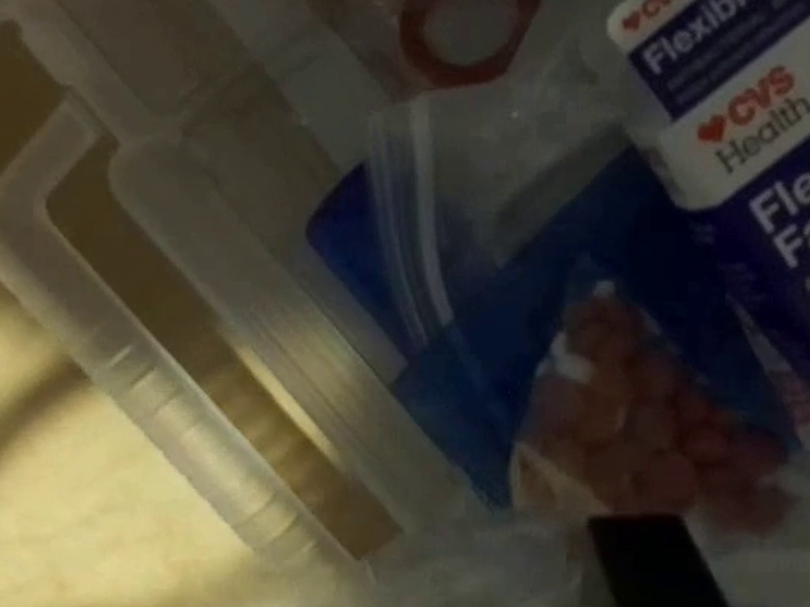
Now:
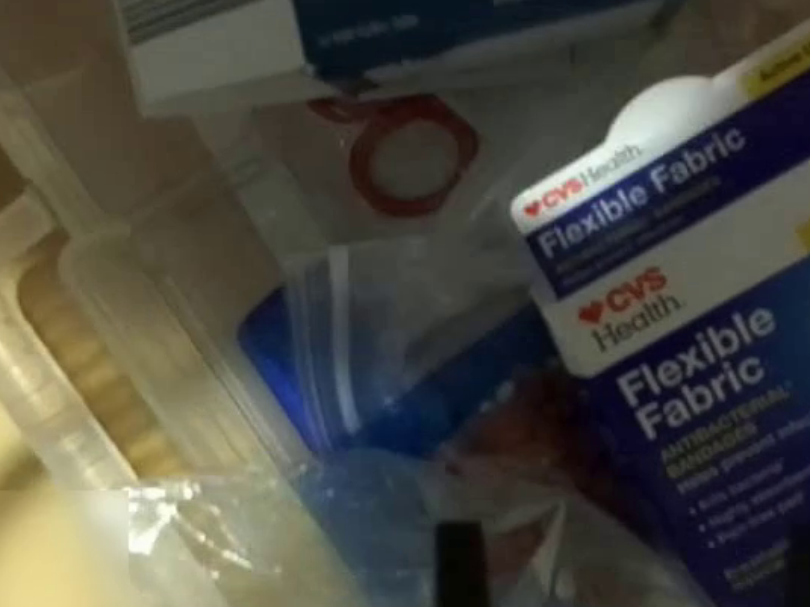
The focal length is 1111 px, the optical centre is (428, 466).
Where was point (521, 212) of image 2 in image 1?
[619, 28]
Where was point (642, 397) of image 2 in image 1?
[779, 220]
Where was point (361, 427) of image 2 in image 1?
[454, 317]
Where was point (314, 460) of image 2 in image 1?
[408, 363]
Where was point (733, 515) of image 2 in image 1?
out of view
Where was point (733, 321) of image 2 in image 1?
out of view
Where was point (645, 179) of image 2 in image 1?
out of view
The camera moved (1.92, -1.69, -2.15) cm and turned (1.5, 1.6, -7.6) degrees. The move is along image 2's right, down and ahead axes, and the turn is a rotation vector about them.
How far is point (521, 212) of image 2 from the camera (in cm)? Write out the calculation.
Match in image 1: (619, 28)
Lens distortion: small
Without the rotation = (619, 28) rotated by (-1.5, -1.6, 7.6) degrees = (639, 90)
Parallax in y = 90 - 212 = -122 px
Pixels from centre = 90 - 466 = -376 px
Depth = (focal length * move down - pixels from centre * move ahead) / parallax = (1111 * (-1.69) - (-376) * (-2.15)) / (-122) = (-1877.59 - 808.4) / (-122) = -2685.99 / (-122) = 22.0 cm
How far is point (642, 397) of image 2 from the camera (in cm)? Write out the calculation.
Match in image 1: (779, 220)
Lens distortion: small
Without the rotation = (779, 220) rotated by (-1.5, -1.6, 7.6) degrees = (771, 298)
Parallax in x = 771 - 642 = 129 px
Pixels from centre = 771 - 428 = 343 px
Depth = (focal length * move right - pixels from centre * move ahead) / parallax = (1111 * 1.92 - 343 * (-2.15)) / 129 = (2133.12 - (-737.45)) / 129 = 2870.57 / 129 = 22.3 cm
